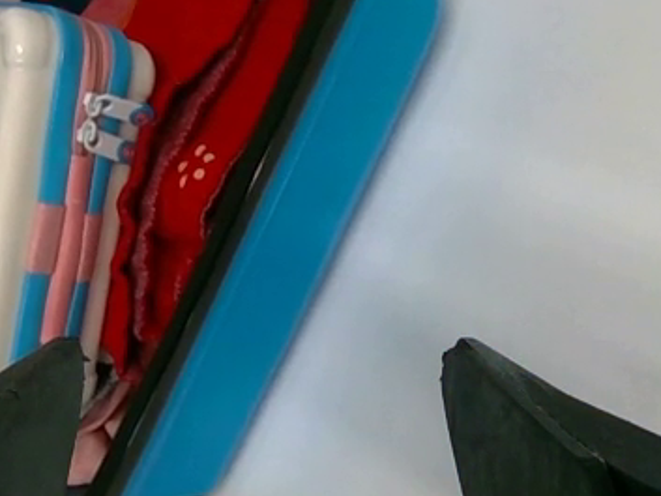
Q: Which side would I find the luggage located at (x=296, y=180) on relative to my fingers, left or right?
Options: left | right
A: right
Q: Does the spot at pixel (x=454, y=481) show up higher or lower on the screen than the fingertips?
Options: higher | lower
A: lower
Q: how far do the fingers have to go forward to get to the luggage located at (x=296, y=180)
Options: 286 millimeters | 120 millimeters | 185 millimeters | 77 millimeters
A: 185 millimeters
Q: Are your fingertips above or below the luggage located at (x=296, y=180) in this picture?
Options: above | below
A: below
